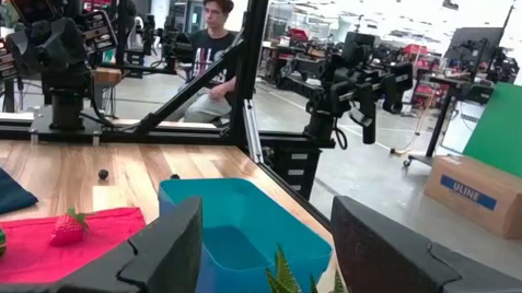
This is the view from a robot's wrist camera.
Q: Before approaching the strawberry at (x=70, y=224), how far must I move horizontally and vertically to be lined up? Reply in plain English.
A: Before approaching the strawberry at (x=70, y=224), the arm must first move 0.202 m left and 0.154 m down.
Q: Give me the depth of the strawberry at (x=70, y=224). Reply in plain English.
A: The strawberry at (x=70, y=224) is at a depth of 0.394 m.
